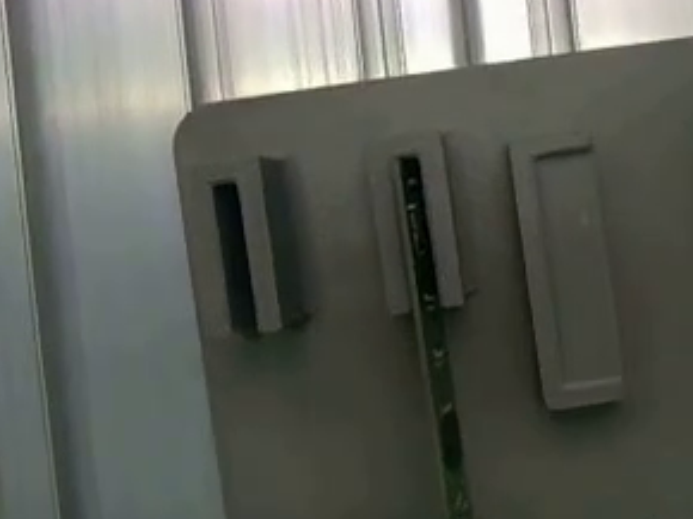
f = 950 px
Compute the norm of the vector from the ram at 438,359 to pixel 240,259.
1.9 in
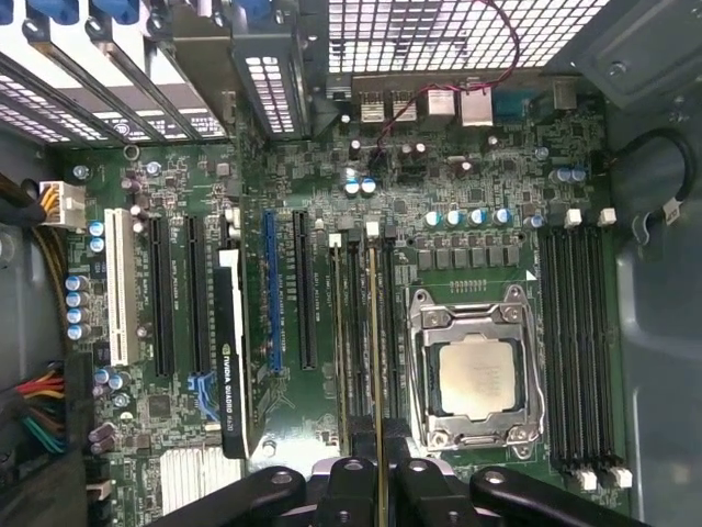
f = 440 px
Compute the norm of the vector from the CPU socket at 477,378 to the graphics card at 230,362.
5.6 in
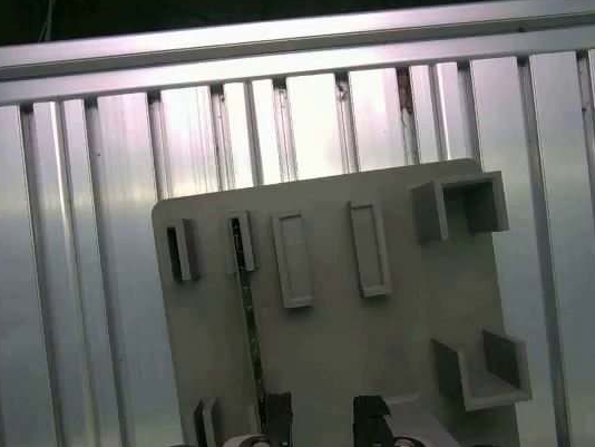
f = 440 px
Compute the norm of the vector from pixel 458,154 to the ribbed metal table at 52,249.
10.4 in
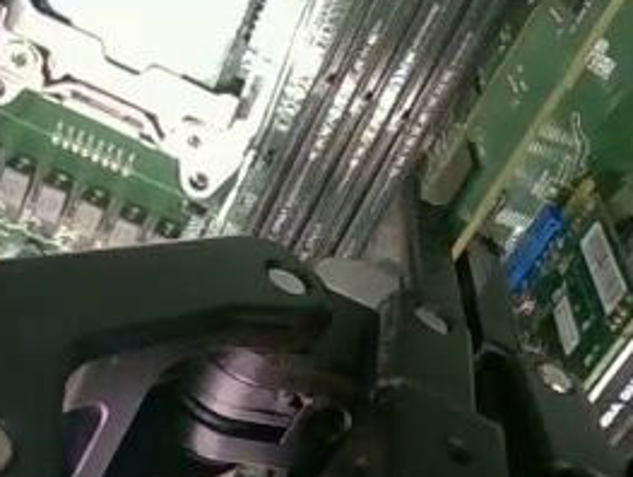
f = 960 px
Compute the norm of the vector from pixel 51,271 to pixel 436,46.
6.0 in
